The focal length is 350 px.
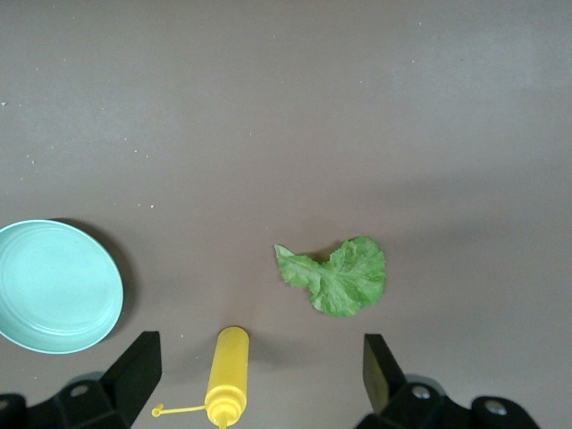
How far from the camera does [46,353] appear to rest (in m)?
0.494

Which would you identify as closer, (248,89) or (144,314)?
(248,89)

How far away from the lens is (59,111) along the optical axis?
44.7cm

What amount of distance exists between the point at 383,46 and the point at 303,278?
1.089 feet

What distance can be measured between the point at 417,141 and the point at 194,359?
0.463 m

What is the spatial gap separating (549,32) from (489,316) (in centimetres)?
40.8

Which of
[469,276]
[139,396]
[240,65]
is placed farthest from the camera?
[469,276]

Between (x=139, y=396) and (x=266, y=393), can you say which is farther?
(x=266, y=393)

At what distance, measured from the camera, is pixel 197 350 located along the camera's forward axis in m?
0.532

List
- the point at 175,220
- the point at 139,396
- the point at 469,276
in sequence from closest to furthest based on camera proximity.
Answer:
the point at 139,396
the point at 175,220
the point at 469,276

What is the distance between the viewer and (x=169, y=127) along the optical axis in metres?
0.456

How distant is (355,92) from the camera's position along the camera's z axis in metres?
0.456

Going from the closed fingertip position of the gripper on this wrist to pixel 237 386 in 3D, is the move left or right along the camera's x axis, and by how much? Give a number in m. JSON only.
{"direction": "left", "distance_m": 0.049}

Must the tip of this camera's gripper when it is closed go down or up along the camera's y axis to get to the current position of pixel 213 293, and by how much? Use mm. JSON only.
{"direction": "down", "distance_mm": 55}

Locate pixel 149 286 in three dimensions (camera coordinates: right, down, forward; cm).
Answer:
(-20.3, 10.3, 50.6)

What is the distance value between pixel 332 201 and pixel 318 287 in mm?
127

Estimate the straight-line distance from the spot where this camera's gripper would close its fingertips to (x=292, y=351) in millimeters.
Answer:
405

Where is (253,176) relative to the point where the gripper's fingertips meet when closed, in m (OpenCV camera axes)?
(-0.037, -0.114, 0.311)

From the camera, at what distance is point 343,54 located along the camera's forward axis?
1.460ft

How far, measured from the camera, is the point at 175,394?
0.548 meters

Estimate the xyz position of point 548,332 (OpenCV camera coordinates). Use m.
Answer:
(0.415, 0.187, 0.547)

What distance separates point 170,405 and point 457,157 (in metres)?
0.579

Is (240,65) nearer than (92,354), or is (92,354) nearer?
(240,65)

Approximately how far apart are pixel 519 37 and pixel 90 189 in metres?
0.607

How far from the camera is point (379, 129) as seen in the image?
467 millimetres

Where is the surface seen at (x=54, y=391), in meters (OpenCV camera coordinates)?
(-0.367, 0.277, 0.539)

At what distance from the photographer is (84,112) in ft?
1.469
